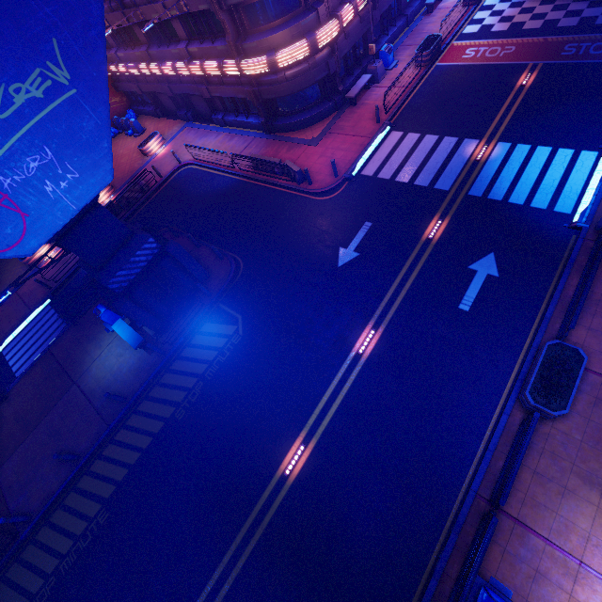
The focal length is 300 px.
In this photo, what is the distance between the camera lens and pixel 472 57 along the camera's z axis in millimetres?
19219

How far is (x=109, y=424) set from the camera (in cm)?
1362

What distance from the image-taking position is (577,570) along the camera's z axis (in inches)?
292

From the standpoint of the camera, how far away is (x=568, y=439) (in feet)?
28.4

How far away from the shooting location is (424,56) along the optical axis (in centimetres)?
1952

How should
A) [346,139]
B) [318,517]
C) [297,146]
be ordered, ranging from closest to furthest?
1. [318,517]
2. [346,139]
3. [297,146]

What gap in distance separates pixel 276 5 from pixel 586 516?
24.3 metres

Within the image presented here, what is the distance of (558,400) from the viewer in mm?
8586

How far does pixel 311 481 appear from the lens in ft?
33.7

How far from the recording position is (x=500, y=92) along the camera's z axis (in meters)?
16.9

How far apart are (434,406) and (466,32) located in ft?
83.9

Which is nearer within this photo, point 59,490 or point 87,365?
point 59,490

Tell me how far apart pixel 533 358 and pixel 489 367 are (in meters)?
1.31

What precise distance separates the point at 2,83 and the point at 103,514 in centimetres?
1427

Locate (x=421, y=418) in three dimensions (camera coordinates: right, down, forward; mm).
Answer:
(4094, 3967, 10195)

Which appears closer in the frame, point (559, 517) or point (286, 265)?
point (559, 517)

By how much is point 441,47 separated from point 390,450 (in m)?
25.5

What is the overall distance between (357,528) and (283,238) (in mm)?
12880

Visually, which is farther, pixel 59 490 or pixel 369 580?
pixel 59 490

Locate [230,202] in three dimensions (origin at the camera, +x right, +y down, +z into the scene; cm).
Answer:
(-452, -634, 1941)

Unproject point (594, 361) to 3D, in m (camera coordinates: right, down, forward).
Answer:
(9.14, 1.89, 9.36)

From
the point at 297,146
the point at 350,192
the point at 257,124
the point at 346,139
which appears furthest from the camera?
the point at 257,124

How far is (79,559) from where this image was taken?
1131 cm
